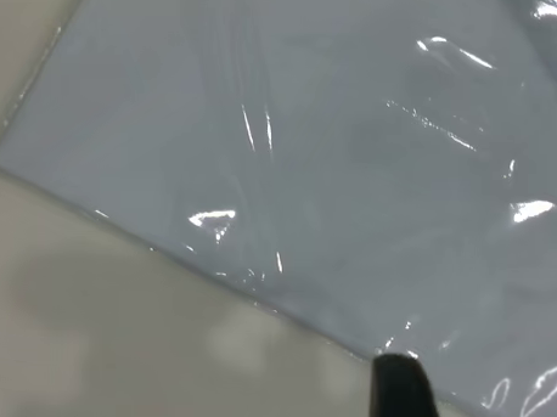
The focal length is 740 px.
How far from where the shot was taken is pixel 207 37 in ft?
1.16

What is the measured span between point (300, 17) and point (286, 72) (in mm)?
28

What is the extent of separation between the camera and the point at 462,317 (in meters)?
0.36

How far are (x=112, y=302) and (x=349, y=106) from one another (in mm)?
144

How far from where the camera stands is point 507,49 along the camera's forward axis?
0.38 meters

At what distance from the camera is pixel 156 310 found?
0.34 m

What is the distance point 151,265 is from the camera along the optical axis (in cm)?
33.8

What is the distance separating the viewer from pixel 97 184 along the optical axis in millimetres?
338

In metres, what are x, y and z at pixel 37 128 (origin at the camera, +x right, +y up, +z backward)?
(-0.108, 0.036, -0.337)

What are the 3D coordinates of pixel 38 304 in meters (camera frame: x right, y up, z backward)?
(-0.106, -0.043, -0.329)

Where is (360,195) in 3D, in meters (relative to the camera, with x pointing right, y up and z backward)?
(0.039, 0.006, -0.356)

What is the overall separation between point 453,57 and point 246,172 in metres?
0.12

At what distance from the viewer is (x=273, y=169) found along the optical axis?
35.1cm

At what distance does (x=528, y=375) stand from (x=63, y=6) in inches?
10.97

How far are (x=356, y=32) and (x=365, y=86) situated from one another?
27 millimetres

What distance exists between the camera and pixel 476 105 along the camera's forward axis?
370mm

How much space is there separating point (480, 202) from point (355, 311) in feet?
0.27

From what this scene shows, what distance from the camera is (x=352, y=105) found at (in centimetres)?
36.1
